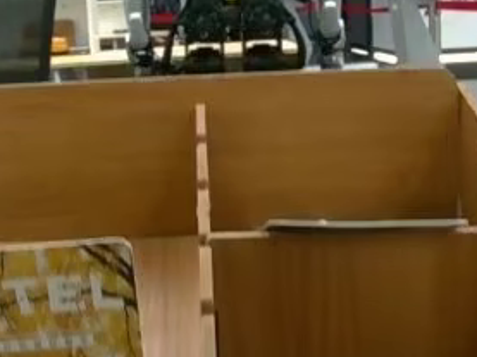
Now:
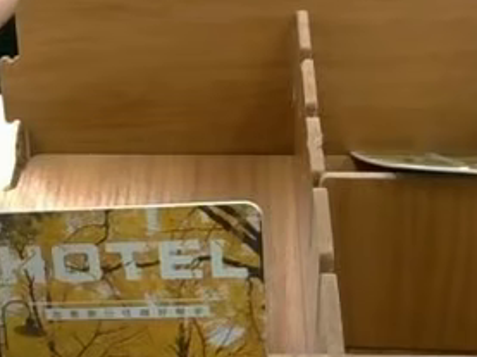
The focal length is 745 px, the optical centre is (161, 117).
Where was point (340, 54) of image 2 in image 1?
[238, 141]
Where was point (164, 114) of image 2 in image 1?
[84, 202]
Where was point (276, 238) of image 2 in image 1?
[182, 307]
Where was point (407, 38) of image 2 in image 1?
[294, 126]
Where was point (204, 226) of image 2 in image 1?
[84, 262]
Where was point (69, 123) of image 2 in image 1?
out of view
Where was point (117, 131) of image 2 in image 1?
[42, 219]
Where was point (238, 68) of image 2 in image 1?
[148, 157]
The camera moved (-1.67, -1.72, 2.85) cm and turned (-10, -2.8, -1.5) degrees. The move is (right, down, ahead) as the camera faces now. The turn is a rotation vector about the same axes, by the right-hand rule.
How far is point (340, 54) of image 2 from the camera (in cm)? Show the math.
In image 1: (238, 141)
Lens distortion: small
With the camera's turn undone = (238, 141) rotated by (10, 2.8, 1.5) degrees = (277, 13)
Parallax in x = 277 − 340 = -63 px
Pixels from centre = 277 − 161 = 116 px
Depth = (focal length × move right − pixels from centre × move ahead) / parallax = (745 × (-1.67) − 116 × 2.85) / (-63) = (-1244.15 − 330.6) / (-63) = -1574.75 / (-63) = 25.0 cm
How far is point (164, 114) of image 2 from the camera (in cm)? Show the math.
In image 1: (84, 202)
Lens distortion: small
With the camera's turn undone = (84, 202) rotated by (10, 2.8, 1.5) degrees = (121, 70)
Parallax in y = 70 − 114 = -44 px
Pixels from centre = 70 − 117 = -47 px
Depth = (focal length × move down − pixels from centre × move ahead) / parallax = (745 × (-1.72) − (-47) × 2.85) / (-44) = (-1281.4 − (-133.95)) / (-44) = -1147.45 / (-44) = 26.1 cm
